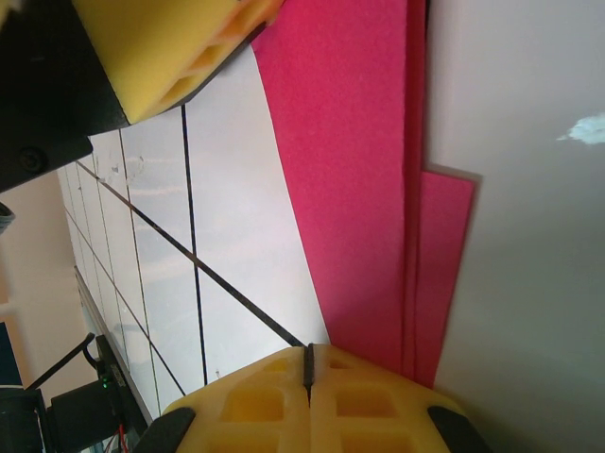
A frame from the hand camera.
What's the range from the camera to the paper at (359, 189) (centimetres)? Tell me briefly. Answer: Measured from the camera, the paper at (359, 189) is 7.2 cm away.
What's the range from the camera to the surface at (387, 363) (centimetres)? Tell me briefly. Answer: Measured from the camera, the surface at (387, 363) is 7.7 cm away.
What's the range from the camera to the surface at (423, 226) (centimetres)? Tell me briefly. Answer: Measured from the camera, the surface at (423, 226) is 6.4 cm away.
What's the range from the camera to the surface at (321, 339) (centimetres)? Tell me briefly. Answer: Measured from the camera, the surface at (321, 339) is 9.6 cm away.
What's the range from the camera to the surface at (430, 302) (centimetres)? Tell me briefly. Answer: Measured from the camera, the surface at (430, 302) is 6.6 cm away.
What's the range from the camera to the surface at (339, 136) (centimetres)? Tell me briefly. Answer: Measured from the camera, the surface at (339, 136) is 7.2 cm away.
